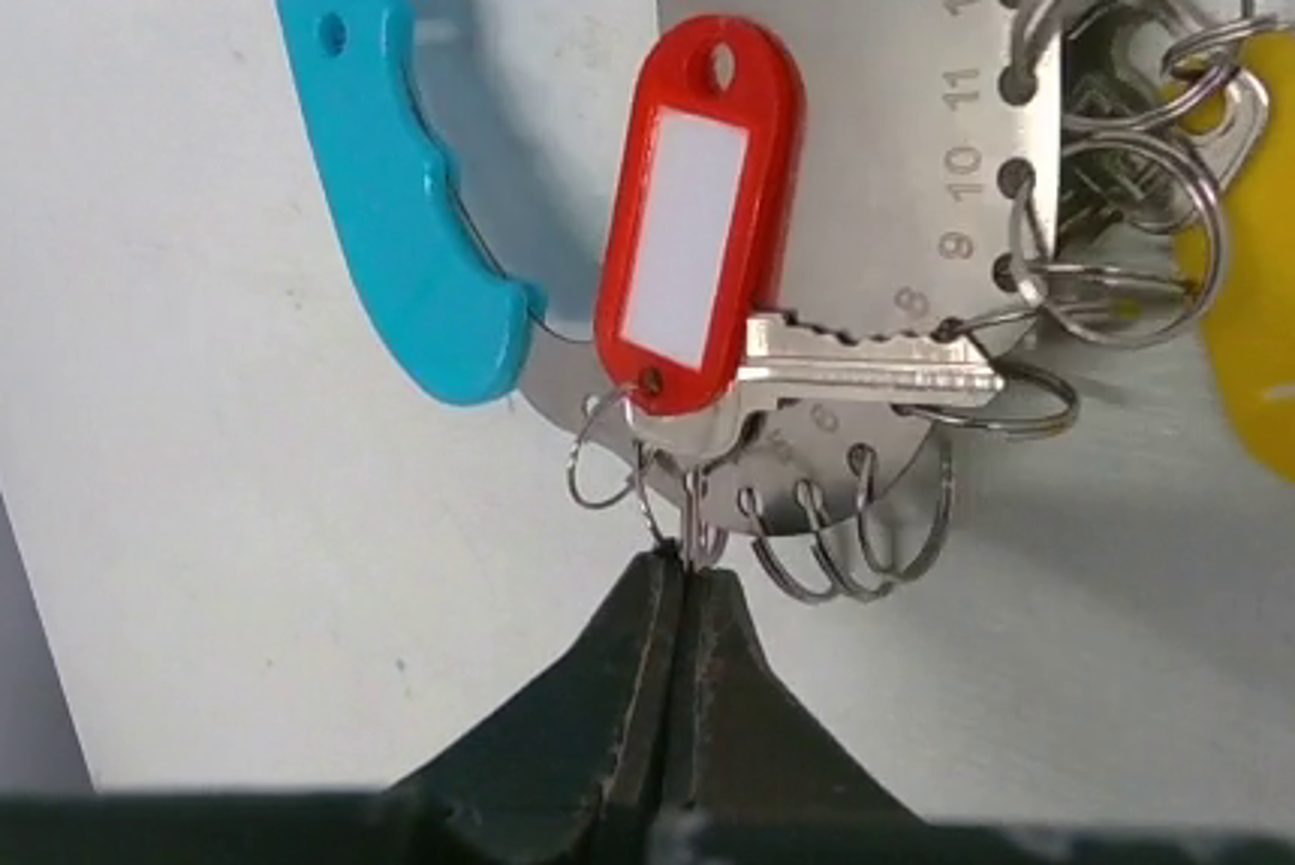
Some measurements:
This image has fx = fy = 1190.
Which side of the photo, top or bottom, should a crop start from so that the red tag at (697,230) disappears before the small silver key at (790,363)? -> top
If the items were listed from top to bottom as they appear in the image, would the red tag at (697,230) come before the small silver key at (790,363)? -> yes
